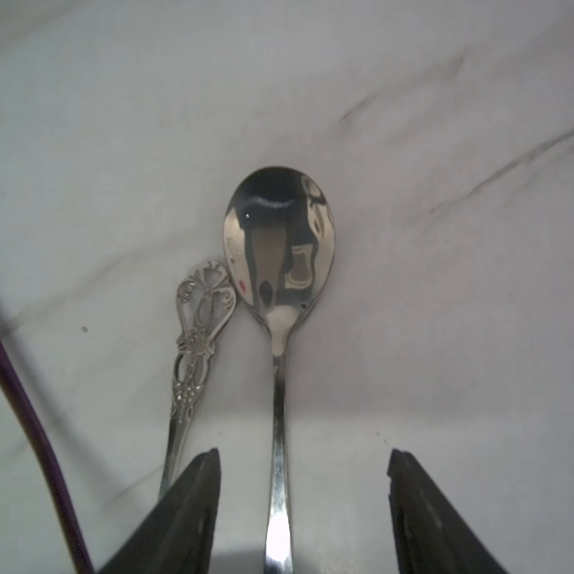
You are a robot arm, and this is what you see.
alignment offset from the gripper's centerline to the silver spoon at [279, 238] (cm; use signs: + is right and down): (-0.8, -5.5)
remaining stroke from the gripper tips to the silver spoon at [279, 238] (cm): 3.6
